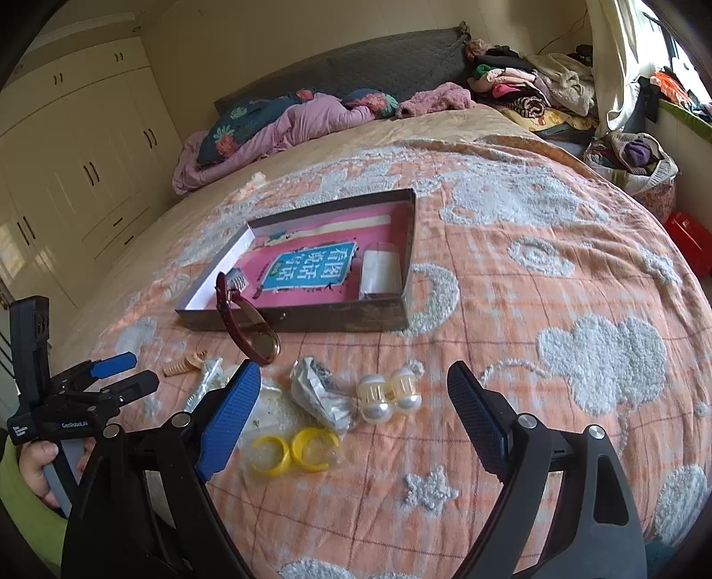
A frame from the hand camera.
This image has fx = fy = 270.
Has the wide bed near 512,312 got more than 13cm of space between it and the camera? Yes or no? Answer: Yes
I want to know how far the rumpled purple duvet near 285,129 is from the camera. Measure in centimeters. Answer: Approximately 131.4cm
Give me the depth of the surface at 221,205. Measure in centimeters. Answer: Approximately 79.6cm
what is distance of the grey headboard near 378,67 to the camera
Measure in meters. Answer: Approximately 1.432m
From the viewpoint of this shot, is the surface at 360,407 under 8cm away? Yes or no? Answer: No
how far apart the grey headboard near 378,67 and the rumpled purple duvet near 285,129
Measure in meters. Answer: Approximately 0.875m
